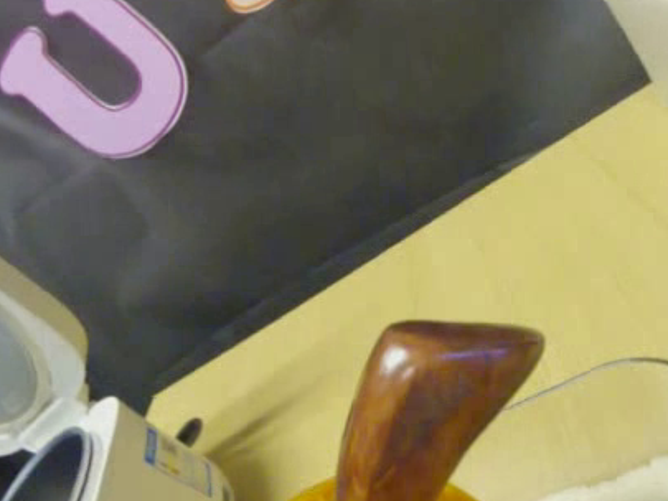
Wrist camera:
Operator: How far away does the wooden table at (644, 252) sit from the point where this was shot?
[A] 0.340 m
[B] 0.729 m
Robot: [A] 0.340 m
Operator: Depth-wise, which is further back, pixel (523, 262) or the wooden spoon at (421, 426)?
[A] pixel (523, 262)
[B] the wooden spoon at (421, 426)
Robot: [A] pixel (523, 262)
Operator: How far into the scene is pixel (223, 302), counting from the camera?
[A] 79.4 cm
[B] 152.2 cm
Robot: [A] 79.4 cm
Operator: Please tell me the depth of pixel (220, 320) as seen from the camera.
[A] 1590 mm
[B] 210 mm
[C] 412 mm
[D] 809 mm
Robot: [D] 809 mm
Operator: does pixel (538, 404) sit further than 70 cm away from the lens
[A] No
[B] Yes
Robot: [A] No
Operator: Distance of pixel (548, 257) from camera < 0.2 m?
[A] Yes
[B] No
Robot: [B] No
